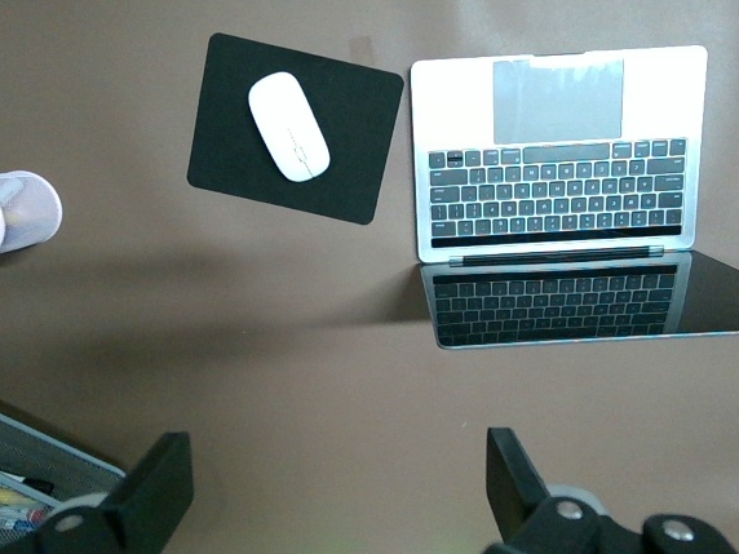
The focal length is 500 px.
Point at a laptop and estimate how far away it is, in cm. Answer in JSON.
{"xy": [557, 162], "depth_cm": 52.5}
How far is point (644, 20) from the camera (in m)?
0.503
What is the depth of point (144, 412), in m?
0.593
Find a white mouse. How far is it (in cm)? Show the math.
Location: (282, 111)
Edges: (266, 76), (310, 178)
Apparent size = sqrt((310 - 266)^2 + (178 - 76)^2) = 111 px
Physical size ≈ 11.1 cm
Depth = focal length * physical size / apparent size = 500 * 11.1 / 111 = 50.0 cm
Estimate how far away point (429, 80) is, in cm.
51.0
